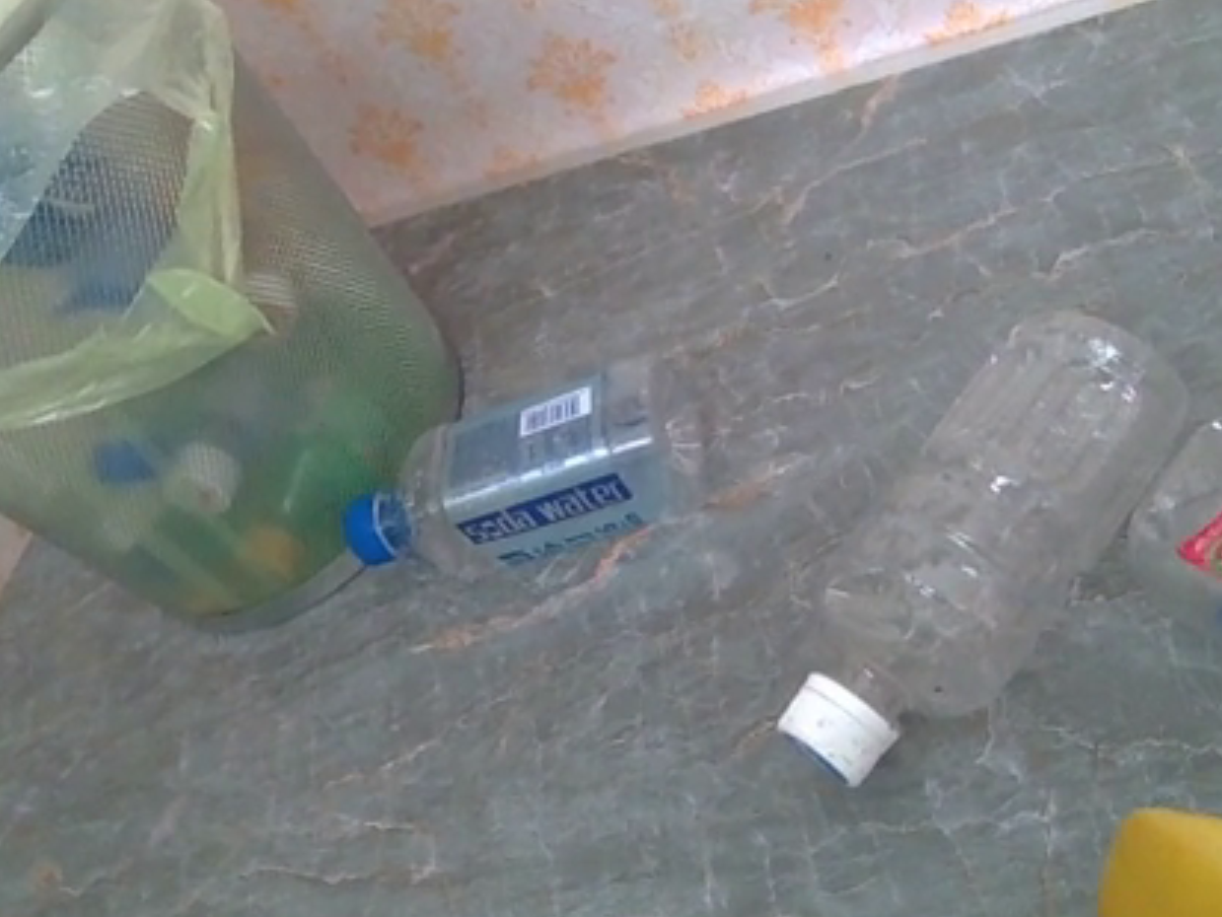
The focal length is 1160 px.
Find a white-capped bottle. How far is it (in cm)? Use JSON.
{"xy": [1028, 477], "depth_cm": 34.5}
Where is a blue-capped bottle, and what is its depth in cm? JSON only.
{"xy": [542, 477], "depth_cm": 45.8}
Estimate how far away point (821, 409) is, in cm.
47.6
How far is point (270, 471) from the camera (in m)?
0.51
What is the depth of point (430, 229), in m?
0.73
